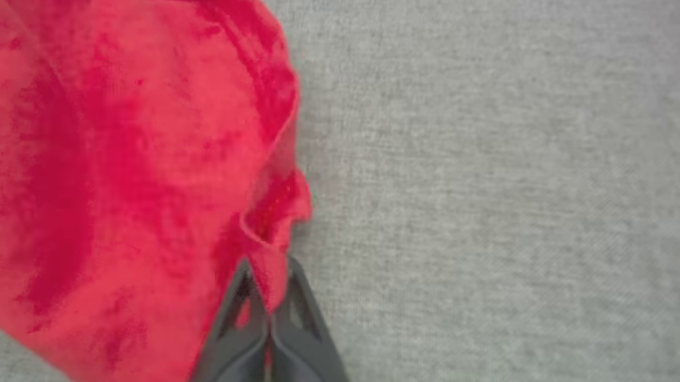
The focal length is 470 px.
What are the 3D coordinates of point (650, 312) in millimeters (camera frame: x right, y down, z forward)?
(62, 25, 99)

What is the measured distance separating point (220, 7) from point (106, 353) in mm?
114

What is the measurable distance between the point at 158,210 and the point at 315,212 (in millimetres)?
38

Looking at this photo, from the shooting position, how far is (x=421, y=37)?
0.155 meters

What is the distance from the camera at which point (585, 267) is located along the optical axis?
0.105m

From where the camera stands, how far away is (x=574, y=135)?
128 millimetres

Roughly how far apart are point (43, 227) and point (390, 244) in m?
0.076

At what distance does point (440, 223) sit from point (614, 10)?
10.5 centimetres

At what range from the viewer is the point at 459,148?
4.95 inches

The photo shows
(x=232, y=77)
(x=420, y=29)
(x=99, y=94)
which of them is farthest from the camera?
(x=420, y=29)

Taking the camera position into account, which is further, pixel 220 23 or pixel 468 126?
pixel 220 23

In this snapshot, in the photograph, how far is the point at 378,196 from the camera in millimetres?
116

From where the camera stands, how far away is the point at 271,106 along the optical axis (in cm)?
12.6

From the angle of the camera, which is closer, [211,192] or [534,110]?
[211,192]

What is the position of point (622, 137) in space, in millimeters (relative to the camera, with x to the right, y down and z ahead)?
(70, -13, 128)

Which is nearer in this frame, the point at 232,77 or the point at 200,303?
the point at 200,303

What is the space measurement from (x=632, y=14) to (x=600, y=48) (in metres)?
0.024

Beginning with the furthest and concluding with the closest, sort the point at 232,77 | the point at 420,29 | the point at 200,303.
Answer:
the point at 420,29 > the point at 232,77 > the point at 200,303

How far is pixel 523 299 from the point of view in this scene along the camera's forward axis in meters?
0.101

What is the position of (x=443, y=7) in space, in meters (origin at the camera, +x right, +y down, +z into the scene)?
(0.033, -0.061, 0.167)

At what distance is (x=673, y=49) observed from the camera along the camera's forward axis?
152 mm

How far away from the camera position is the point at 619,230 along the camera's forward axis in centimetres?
11.1

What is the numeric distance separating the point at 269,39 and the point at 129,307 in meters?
0.085
